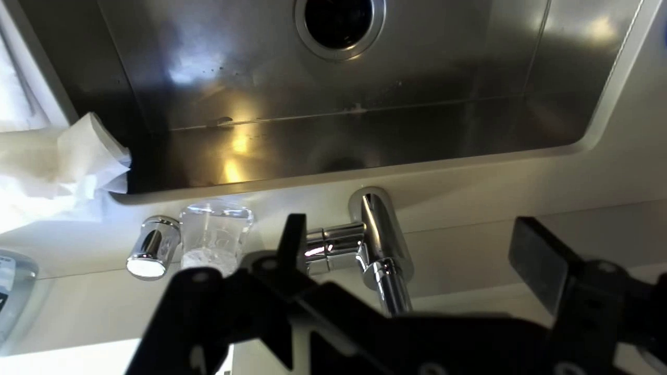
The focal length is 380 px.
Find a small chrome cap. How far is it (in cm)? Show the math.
Pixel: (154, 249)
Opposite edges: (141, 279), (169, 217)
Size in the image = sqrt((169 - 141)^2 + (279 - 217)^2) = 68 px
Actual size ≈ 7.2 cm
Distance from the camera = focal length * actual size / size in the image = 380 * 7.2 / 68 = 40.2 cm
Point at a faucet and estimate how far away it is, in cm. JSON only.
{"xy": [383, 239], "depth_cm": 39.3}
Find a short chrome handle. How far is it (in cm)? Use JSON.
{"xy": [341, 241], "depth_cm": 39.7}
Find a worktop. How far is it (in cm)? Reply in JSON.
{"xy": [620, 172], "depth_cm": 49.5}
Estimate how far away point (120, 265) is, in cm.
47.4
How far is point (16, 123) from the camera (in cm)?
34.1
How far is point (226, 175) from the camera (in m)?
0.480
